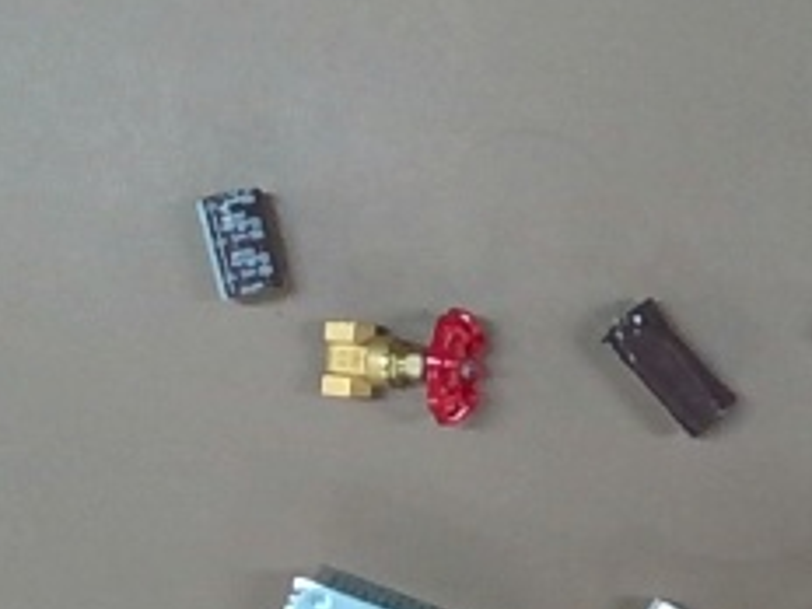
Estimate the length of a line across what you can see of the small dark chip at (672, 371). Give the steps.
Physical span ~ 6.5 cm
Opposite edges: (624, 313), (716, 423)
Apparent span = sqrt((716 - 624)**2 + (423 - 313)**2) = 143 px
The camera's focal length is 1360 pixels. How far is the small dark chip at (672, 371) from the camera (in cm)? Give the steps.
Depth = focal length * physical span / apparent span = 1360 * 6.5 / 143 = 61.8 cm
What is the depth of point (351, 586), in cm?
64.7
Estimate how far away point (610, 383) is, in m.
0.631
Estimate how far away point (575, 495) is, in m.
0.638
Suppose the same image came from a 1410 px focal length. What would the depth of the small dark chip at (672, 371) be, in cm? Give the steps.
Depth = focal length * physical span / apparent span = 1410 * 6.5 / 143 = 64.1 cm
